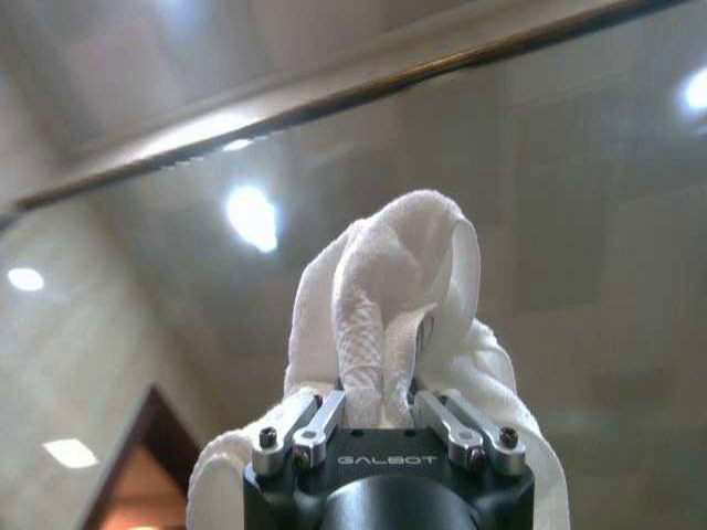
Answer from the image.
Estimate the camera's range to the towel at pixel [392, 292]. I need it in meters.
About 0.190 m from the camera.

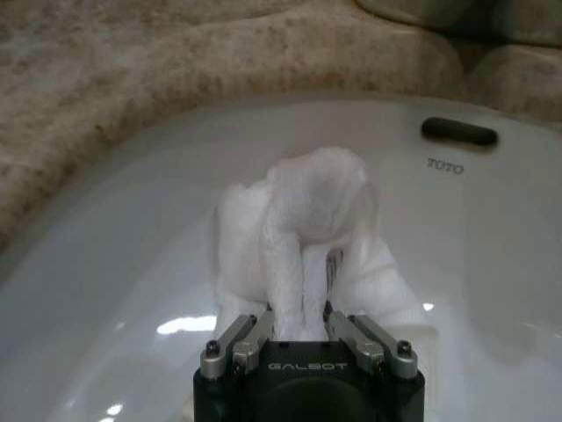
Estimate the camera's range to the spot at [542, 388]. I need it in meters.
About 0.240 m from the camera.

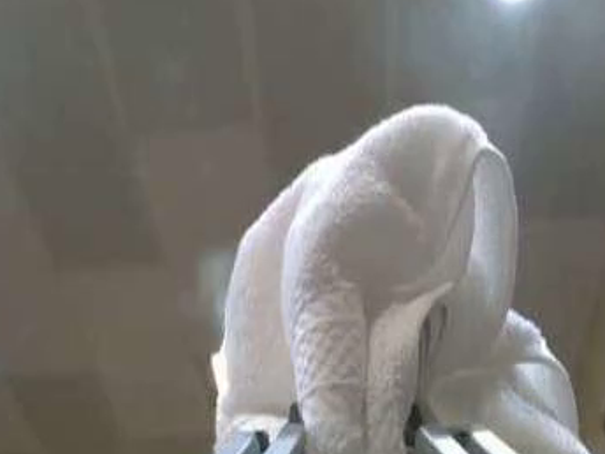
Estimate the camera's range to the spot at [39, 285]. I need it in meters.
About 1.451 m from the camera.

